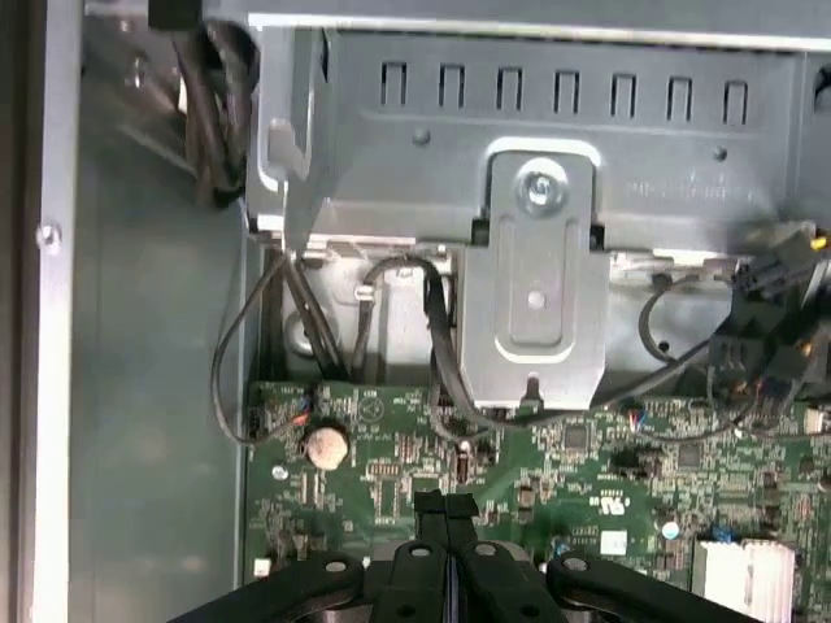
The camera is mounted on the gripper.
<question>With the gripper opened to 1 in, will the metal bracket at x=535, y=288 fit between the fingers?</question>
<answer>Nope.</answer>
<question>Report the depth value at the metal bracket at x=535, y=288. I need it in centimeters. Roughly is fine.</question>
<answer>17 cm.</answer>
